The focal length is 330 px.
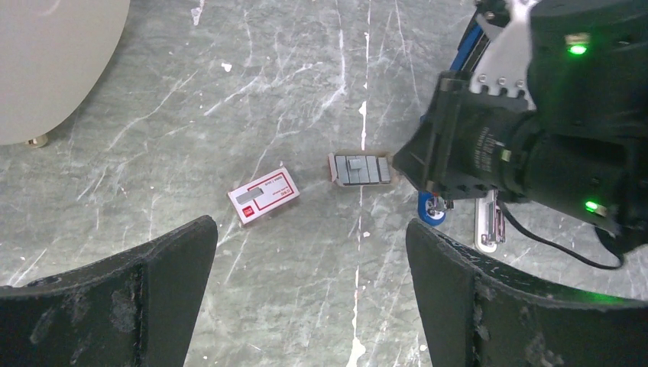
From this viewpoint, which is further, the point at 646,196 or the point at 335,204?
the point at 335,204

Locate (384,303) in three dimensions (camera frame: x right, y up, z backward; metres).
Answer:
(0.070, -0.133, -0.374)

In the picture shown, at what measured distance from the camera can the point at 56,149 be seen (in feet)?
1.048

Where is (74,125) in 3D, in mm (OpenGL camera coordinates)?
(-252, 61, -330)

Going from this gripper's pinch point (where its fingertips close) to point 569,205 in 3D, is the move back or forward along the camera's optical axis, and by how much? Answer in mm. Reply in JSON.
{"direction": "forward", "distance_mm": 35}

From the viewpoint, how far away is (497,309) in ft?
0.233

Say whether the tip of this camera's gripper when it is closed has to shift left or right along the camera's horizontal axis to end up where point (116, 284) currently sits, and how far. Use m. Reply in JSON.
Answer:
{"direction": "left", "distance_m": 0.043}

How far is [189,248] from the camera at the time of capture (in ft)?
0.389

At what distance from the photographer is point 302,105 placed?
412 mm

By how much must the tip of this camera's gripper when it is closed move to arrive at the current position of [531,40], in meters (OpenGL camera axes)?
(0.108, 0.088, -0.011)

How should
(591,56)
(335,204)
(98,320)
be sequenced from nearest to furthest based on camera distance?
(98,320), (591,56), (335,204)

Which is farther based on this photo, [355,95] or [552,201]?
[355,95]

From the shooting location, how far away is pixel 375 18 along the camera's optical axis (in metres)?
0.486

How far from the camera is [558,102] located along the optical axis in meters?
0.160

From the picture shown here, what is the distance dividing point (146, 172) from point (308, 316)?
0.225 m

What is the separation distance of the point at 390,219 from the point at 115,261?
0.344 metres

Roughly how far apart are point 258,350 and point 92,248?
185 mm

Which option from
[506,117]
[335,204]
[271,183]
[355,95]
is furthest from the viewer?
[355,95]

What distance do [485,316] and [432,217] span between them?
351 millimetres

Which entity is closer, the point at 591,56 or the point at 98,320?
the point at 98,320

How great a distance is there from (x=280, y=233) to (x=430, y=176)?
0.572 ft

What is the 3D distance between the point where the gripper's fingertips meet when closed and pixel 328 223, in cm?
23.3

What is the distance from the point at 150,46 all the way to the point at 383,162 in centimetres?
30.7

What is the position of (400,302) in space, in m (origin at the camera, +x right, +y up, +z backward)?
(0.088, -0.135, -0.379)

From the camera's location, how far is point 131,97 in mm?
354

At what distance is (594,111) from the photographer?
0.493 feet

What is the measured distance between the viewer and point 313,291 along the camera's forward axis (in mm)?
354
